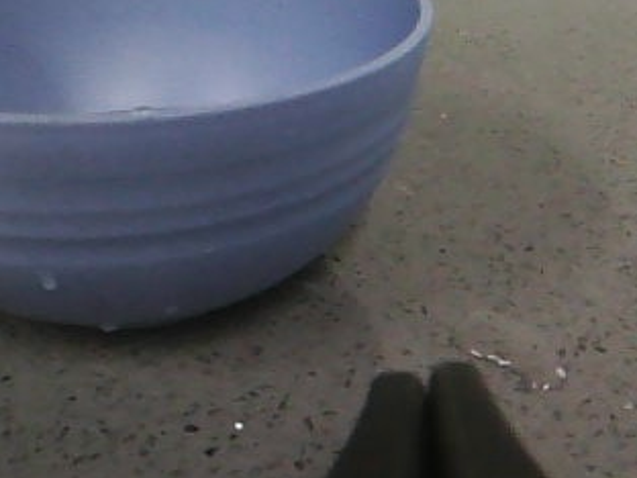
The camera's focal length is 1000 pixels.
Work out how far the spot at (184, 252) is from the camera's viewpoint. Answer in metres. 0.208 m
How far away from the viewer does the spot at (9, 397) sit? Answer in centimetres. 23.3 cm
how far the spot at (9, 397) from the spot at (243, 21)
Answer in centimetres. 13.6 cm
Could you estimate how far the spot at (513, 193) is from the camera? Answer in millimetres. 316 mm
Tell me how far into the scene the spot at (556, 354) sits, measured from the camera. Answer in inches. 9.6 in
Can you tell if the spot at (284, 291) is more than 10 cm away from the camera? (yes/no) Yes
